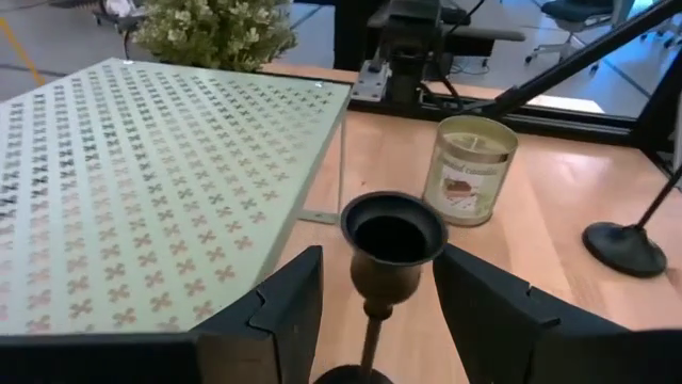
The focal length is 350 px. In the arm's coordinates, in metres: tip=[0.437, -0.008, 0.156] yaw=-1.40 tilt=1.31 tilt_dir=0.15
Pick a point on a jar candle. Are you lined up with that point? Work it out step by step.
Jar candle: at (476, 143)
Where the gripper would land if lowered vertically: (375, 255)
Error right in the image ≈ 0.126 m
Error up in the image ≈ 0.228 m
Image right, in the arm's axes = (cos(yaw), sin(yaw)) = (cos(-1.40), sin(-1.40)) = (0.170, -0.985)
Image up, in the arm's axes = (-sin(yaw), cos(yaw)) = (0.985, 0.170)
Move = error right × image right + error up × image up = 0.126 × (0.170, -0.985) + 0.228 × (0.985, 0.170) = (0.246, -0.085) m
New position = tip + move = (0.437, -0.008) + (0.246, -0.085) = (0.683, -0.093) m
Length of the move = √(0.246² + (-0.085)²) = 0.260 m
Lined up (within 0.02 m)? 0.260 ≥ 0.02, so no
